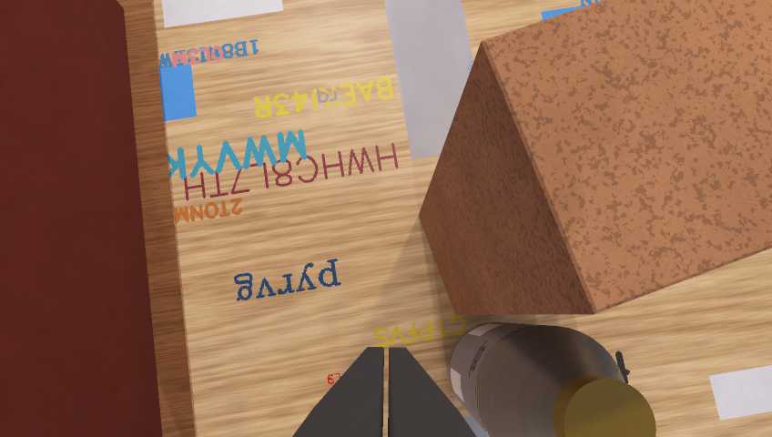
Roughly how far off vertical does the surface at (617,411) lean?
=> about 90 degrees
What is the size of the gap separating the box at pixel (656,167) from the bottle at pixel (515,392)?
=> about 1.1 centimeters
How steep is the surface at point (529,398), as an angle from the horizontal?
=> about 65 degrees
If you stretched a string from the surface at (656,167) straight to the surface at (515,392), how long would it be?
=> about 12.0 centimeters
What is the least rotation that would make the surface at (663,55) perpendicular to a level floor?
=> about 90 degrees
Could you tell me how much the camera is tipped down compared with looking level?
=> about 80 degrees
